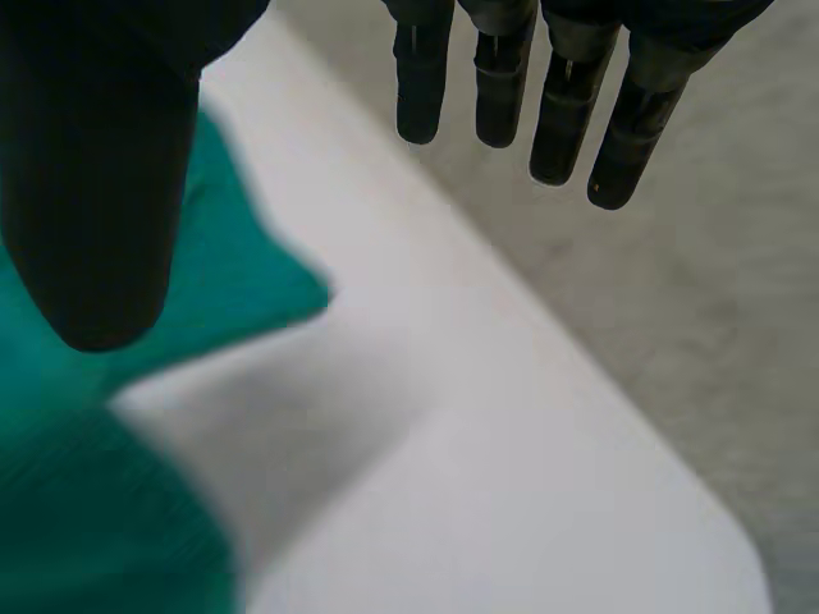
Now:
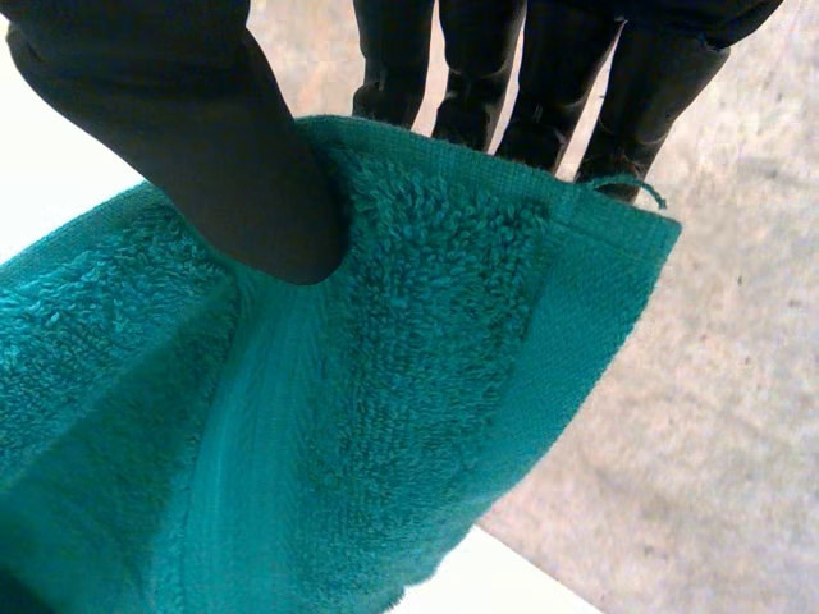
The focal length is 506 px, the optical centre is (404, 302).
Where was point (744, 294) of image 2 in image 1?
out of view
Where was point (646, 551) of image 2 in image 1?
[690, 347]
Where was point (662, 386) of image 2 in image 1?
[790, 187]
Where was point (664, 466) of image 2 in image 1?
[750, 271]
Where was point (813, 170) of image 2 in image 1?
out of view
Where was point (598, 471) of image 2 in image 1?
[675, 260]
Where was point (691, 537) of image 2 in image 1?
[743, 344]
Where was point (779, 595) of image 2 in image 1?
[804, 412]
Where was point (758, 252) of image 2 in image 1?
out of view
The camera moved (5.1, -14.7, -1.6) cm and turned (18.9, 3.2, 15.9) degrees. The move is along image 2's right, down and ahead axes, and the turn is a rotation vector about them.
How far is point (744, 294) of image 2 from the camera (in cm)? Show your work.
Match in image 1: out of view, so can't triangulate
Estimated depth ≈ 57.3 cm
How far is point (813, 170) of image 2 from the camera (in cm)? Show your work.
Match in image 1: out of view, so can't triangulate
Estimated depth ≈ 54.4 cm
